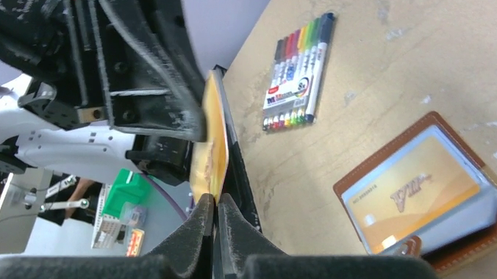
How far the fingers are from the gold card @ column 422, row 186? Answer in a sentence. -> Right now, the gold card @ column 422, row 186 is 0.165 metres from the gripper tips.
How far the fingers are from the card holder @ column 448, row 256? Answer in a sentence. -> Right now, the card holder @ column 448, row 256 is 0.163 metres from the gripper tips.
